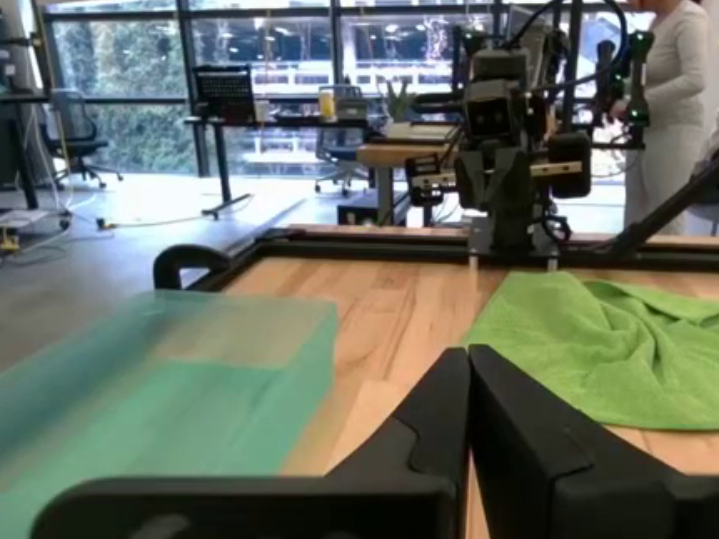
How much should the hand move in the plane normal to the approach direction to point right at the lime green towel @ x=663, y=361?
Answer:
209 millimetres to the right, 178 millimetres down
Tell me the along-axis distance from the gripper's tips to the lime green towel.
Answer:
~325 millimetres
